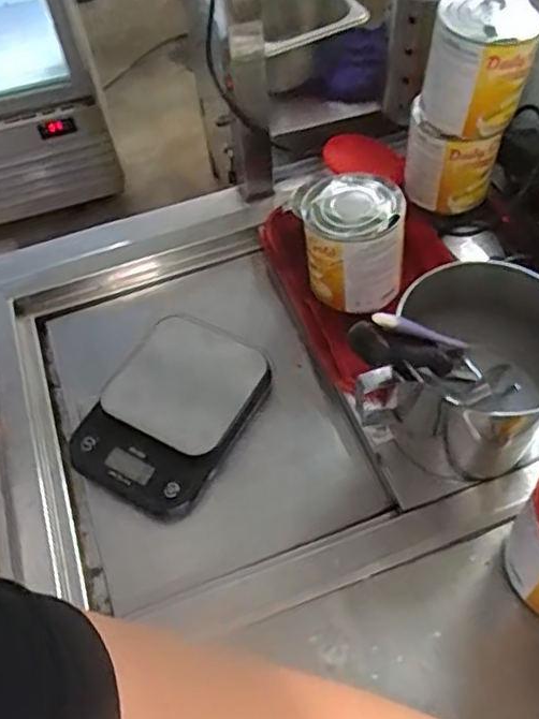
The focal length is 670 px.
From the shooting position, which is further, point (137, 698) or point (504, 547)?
point (504, 547)

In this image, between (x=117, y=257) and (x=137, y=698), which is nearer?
(x=137, y=698)

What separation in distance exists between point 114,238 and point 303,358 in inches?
11.01

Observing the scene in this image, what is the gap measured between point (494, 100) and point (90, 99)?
4.556ft

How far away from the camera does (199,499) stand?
626 millimetres

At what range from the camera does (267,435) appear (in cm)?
69.1

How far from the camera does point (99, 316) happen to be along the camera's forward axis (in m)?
0.791

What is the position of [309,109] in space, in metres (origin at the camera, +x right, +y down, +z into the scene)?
(0.056, -0.351, 0.926)

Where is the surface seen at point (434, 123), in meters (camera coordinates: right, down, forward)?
(0.171, -0.244, 0.685)

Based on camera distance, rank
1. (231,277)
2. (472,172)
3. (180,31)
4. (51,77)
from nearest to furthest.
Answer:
(472,172), (231,277), (51,77), (180,31)

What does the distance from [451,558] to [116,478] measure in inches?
12.29

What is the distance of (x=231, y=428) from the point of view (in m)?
0.648

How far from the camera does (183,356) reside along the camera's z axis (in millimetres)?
686

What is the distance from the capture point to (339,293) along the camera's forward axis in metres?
0.674

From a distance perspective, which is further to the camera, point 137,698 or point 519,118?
point 519,118

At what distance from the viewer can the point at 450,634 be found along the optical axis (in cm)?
51.6

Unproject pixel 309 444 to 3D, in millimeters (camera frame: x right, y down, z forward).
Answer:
(40, 86, 674)

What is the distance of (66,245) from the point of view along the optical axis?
0.793 m

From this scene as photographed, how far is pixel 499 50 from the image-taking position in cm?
59.8

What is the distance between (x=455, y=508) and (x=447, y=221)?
1.154 feet

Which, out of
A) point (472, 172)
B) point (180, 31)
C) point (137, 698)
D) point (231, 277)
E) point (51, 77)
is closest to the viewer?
point (137, 698)

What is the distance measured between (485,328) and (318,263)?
173 millimetres

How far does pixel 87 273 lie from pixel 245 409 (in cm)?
27.3
